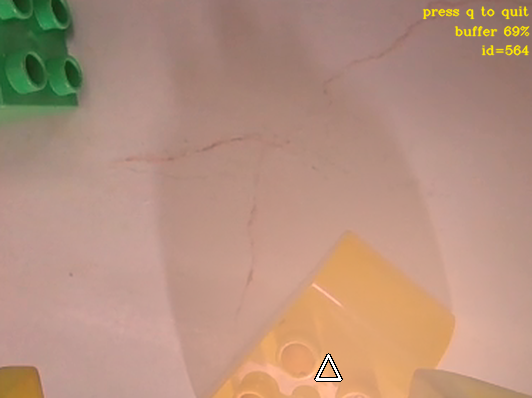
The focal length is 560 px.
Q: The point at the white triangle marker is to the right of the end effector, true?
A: yes
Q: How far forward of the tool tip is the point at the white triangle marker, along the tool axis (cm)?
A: 2.1 cm
